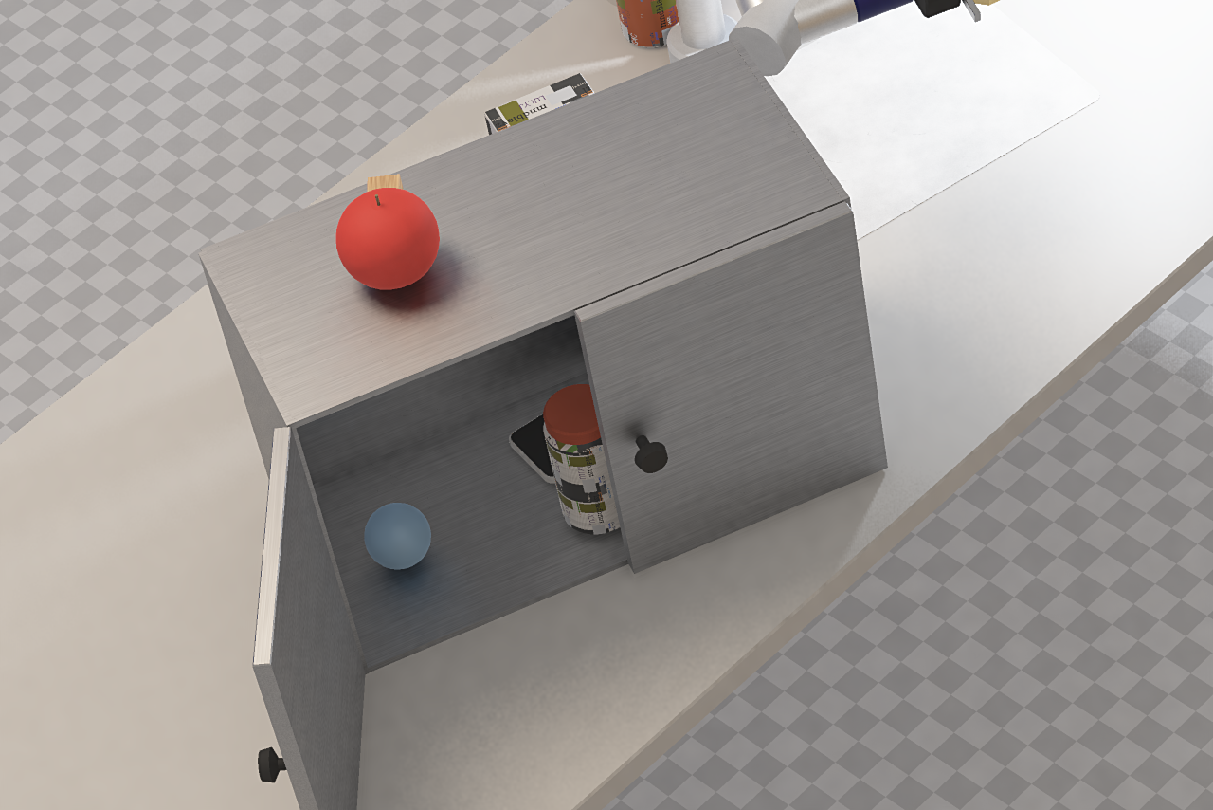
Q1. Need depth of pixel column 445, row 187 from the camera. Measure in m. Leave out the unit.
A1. 3.17

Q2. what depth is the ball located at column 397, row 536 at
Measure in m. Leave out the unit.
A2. 3.27

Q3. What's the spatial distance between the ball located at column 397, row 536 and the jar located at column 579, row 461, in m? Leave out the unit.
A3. 0.17

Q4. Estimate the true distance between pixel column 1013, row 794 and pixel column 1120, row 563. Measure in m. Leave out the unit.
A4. 0.31

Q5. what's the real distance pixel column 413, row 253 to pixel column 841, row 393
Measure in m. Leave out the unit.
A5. 0.40

